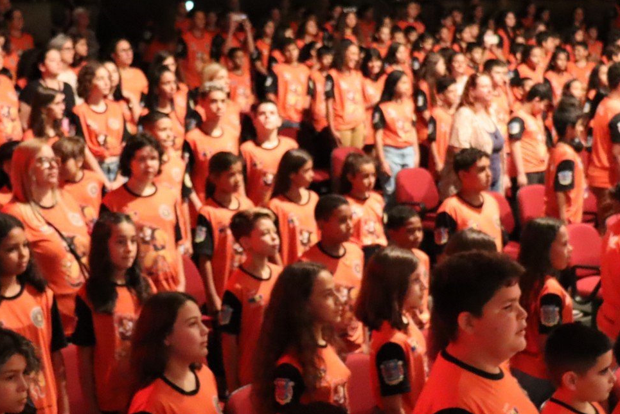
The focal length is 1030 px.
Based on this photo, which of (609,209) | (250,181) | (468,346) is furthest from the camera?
(250,181)

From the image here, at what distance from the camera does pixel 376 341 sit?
3927mm

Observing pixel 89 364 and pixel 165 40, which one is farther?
pixel 165 40

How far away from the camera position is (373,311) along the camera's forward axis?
152 inches

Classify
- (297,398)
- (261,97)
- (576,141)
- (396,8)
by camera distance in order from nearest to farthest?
(297,398) < (576,141) < (261,97) < (396,8)

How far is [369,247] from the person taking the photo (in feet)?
17.4

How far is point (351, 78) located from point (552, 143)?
75.0 inches

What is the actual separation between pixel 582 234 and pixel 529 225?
2394mm

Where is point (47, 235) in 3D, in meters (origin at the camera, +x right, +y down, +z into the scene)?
(-1.25, 0.14, 4.84)

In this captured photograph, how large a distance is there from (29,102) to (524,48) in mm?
6104

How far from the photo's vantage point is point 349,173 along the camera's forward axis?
5.51 metres

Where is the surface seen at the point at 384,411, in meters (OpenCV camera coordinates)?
(0.27, 0.75, 3.76)

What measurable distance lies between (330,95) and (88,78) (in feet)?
9.22

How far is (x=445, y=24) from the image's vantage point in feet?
43.5

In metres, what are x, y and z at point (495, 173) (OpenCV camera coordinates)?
(1.46, -0.26, 8.24)

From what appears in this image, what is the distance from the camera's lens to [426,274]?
4792 millimetres

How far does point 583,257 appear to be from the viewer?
262 inches

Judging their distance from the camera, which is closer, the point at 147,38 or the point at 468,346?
the point at 468,346

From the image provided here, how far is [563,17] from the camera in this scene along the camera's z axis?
17.3 metres

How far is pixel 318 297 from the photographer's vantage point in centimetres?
361

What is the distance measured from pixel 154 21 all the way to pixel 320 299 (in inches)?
443

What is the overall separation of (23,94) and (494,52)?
5.88m

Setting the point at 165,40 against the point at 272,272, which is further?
the point at 165,40
